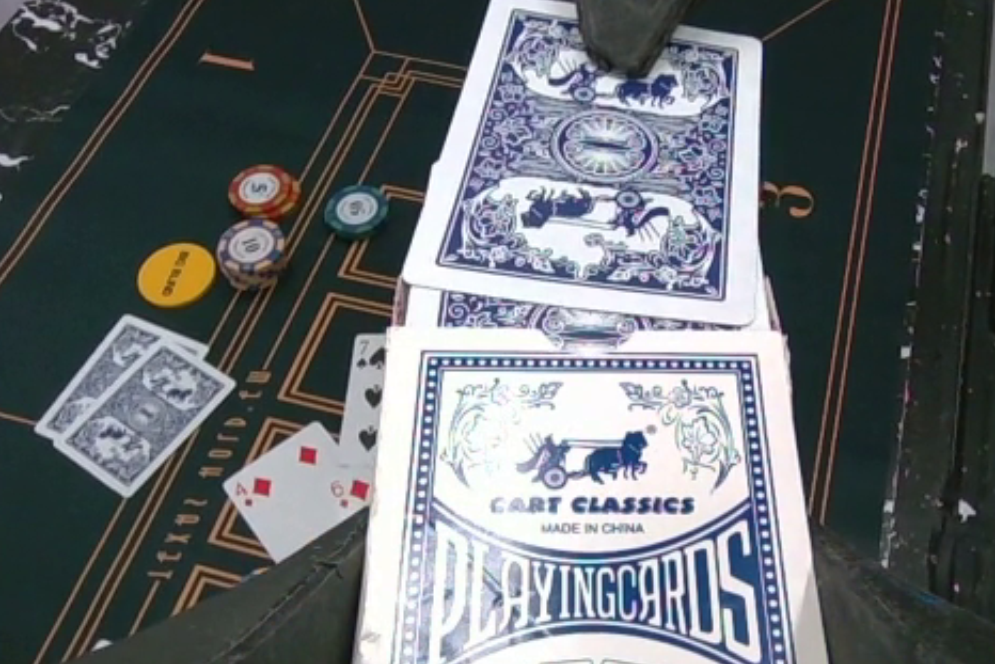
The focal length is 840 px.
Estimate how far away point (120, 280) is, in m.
0.526
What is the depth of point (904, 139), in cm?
59.5
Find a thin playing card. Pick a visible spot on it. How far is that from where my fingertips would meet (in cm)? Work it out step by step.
Where the fingertips would meet: at (590, 529), depth ≈ 14.9 cm
Thin playing card: at (163, 398), depth ≈ 48.9 cm
Forward = object depth − fingertip depth = 48.9 − 14.9 = 34.0 cm
Right of the fingertips ≈ -25.6 cm
Down from the fingertips ≈ -3.5 cm
Straight-line distance = √(forward² + right² + down²) = √(34.0² + (-25.6)² + (-3.5)²) = 42.7 cm
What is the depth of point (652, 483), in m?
0.119
